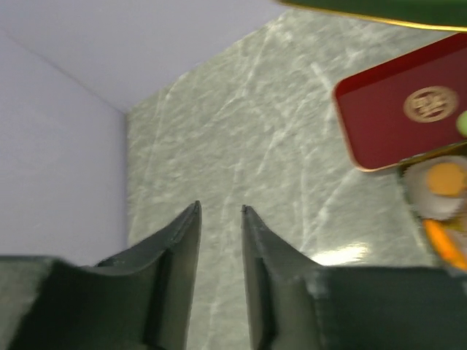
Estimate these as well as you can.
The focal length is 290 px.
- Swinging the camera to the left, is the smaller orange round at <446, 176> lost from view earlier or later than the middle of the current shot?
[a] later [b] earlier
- [b]
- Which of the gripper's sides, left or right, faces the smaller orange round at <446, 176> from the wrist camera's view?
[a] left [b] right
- [b]
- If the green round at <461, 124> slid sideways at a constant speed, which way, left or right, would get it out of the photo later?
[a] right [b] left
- [b]
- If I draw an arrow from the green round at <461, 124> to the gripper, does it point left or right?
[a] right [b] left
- [b]
